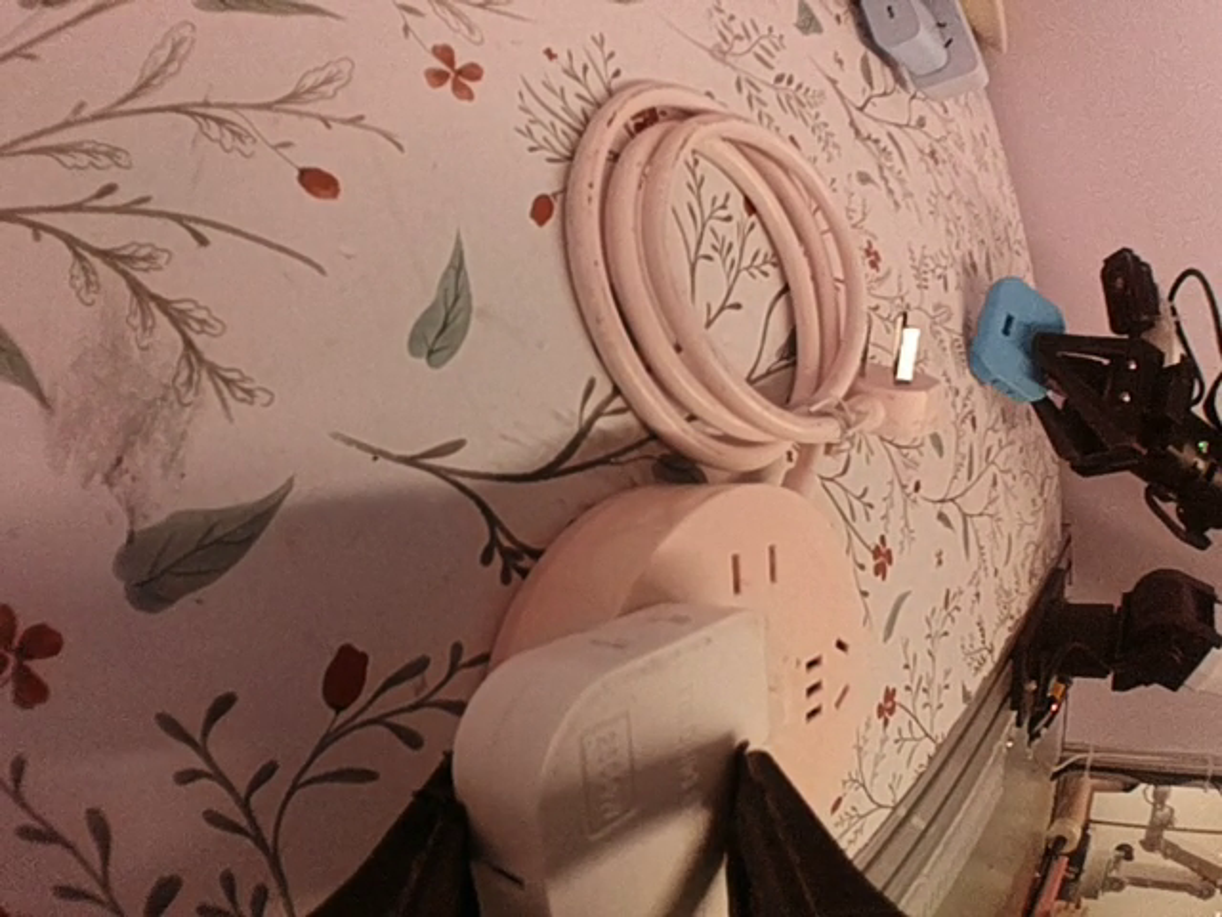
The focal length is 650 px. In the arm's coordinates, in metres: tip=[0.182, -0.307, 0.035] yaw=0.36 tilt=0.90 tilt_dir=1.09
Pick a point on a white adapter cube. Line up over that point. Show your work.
White adapter cube: at (596, 744)
Spot straight below the gripper: (607, 779)
Offset right in the image ~ -0.018 m
Offset up in the image ~ 0.015 m
Image right, in the arm's axes = (cos(yaw), sin(yaw)) = (cos(0.36), sin(0.36)) = (0.936, 0.352)
Image up, in the arm's axes = (-sin(yaw), cos(yaw)) = (-0.352, 0.936)
Move = offset right * image right + offset up * image up = -0.018 * (0.936, 0.352) + 0.015 * (-0.352, 0.936) = (-0.022, 0.008) m
New position = tip + move = (0.182, -0.307) + (-0.022, 0.008) = (0.160, -0.299) m
Distance to move = sqrt((-0.022)**2 + 0.008**2) = 0.023 m
Already lined up (within 0.02 m)? 0.023 >= 0.02, so no
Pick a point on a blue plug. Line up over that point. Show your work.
Blue plug: at (1016, 314)
Spot straight below the gripper: (607, 779)
Offset right in the image ~ 0.317 m
Offset up in the image ~ 0.153 m
Image right, in the arm's axes = (cos(yaw), sin(yaw)) = (cos(0.36), sin(0.36)) = (0.936, 0.352)
Image up, in the arm's axes = (-sin(yaw), cos(yaw)) = (-0.352, 0.936)
Move = offset right * image right + offset up * image up = 0.317 * (0.936, 0.352) + 0.153 * (-0.352, 0.936) = (0.243, 0.255) m
New position = tip + move = (0.182, -0.307) + (0.243, 0.255) = (0.425, -0.052) m
Distance to move = sqrt(0.243**2 + 0.255**2) = 0.352 m
Already lined up (within 0.02 m)? 0.352 >= 0.02, so no
